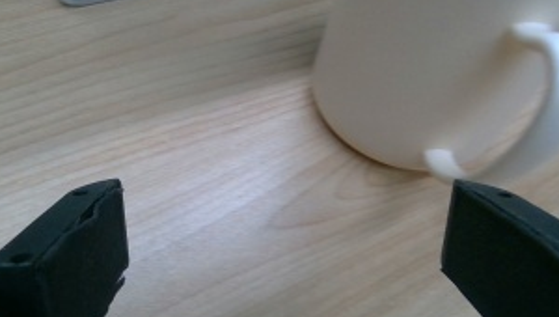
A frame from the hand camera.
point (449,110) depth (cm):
14.1
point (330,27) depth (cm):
16.3
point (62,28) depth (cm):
19.7
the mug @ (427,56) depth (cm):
13.0
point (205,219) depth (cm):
15.0
